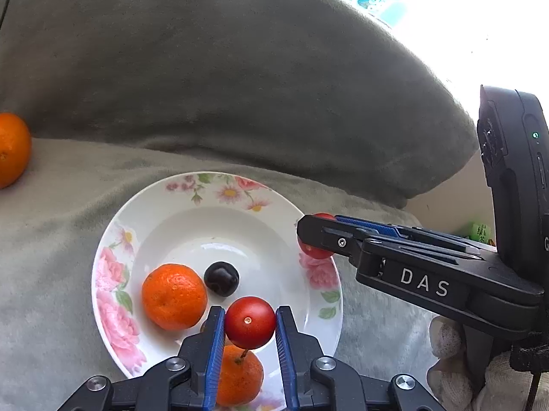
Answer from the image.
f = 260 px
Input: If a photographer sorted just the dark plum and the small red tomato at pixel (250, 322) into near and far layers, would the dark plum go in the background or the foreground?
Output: the background
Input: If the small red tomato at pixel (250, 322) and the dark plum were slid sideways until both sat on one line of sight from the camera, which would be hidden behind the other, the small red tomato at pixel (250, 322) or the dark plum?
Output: the dark plum
